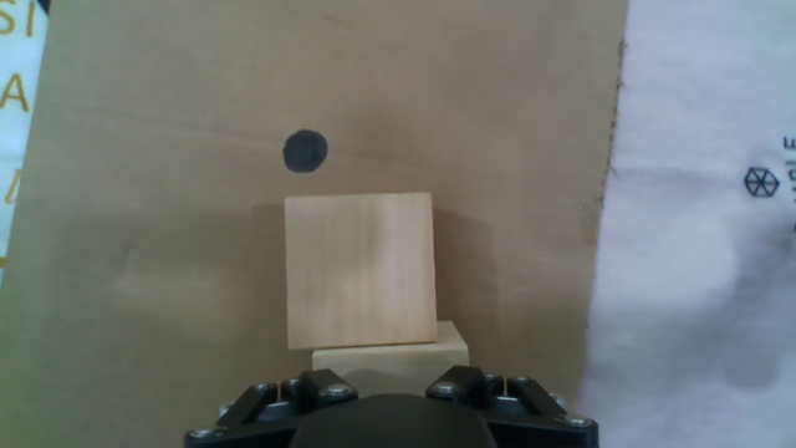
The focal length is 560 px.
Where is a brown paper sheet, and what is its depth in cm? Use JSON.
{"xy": [454, 92], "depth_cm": 29.0}
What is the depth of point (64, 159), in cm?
27.6
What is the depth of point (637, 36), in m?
0.303
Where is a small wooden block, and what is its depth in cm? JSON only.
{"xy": [357, 235], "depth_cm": 19.2}
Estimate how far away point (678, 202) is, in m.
0.302
